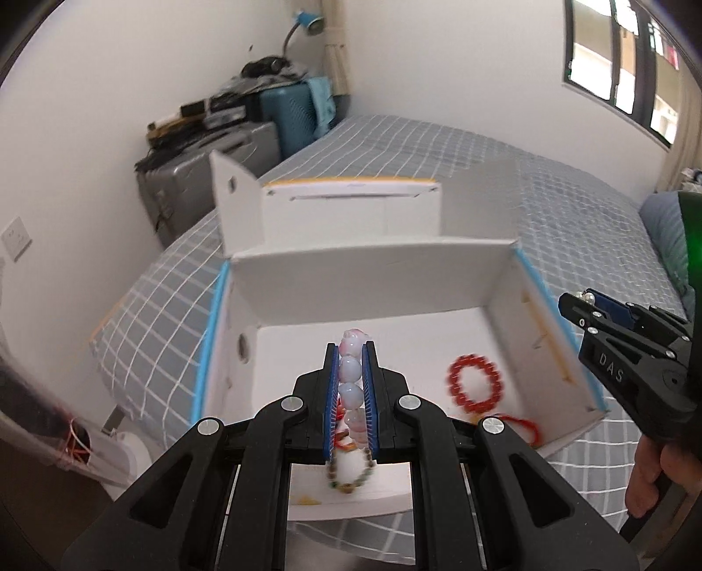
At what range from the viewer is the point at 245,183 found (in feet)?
1.120

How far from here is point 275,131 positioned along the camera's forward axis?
0.794 metres

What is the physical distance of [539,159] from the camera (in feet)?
2.783

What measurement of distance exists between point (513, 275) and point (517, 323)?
0.061 metres

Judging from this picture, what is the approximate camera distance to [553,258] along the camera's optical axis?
1.567ft

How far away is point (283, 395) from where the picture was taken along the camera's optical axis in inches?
11.17

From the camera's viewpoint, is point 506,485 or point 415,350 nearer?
point 506,485

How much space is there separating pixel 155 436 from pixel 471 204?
1.916 ft

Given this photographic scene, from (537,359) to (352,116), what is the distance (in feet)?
4.069

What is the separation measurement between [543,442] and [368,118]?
1.267 m

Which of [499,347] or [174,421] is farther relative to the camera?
[499,347]

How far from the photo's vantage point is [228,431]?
6.6 centimetres

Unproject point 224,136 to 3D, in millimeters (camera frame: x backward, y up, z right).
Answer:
(-669, 466, -382)

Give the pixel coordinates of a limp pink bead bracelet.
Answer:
[351,382]

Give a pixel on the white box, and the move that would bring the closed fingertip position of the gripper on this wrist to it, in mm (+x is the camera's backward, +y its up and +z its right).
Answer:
[505, 308], offset (-188, 9, 209)

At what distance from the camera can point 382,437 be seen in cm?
6.6

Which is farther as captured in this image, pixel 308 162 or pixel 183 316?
pixel 308 162

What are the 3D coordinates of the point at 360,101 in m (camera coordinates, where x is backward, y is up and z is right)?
(-1.076, 0.904, 0.053)

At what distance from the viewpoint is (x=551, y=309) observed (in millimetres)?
226
